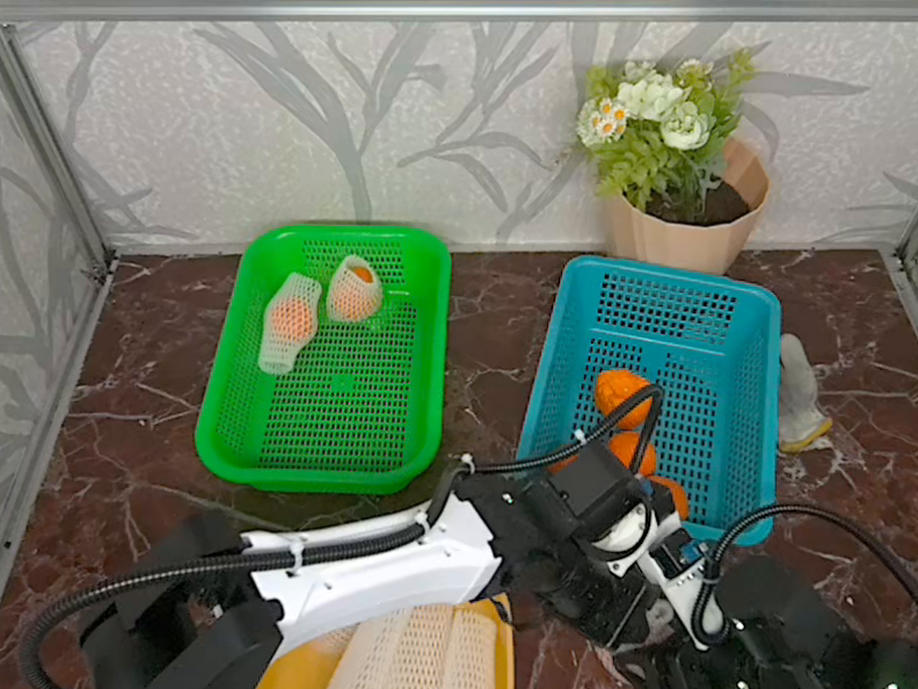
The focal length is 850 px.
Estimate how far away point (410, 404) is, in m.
1.055
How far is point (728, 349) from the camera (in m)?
1.089
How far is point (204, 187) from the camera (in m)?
1.190
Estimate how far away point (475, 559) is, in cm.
57.0
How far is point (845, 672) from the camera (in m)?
0.617
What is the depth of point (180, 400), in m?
1.071
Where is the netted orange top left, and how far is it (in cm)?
(292, 311), 106.9 cm
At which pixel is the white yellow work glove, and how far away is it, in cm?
(806, 422), 104.0 cm
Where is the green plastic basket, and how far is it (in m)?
(365, 405), 1.054 m
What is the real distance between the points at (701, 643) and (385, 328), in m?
0.586
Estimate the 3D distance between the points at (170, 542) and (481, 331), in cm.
70.0
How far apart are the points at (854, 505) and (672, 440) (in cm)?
21.5
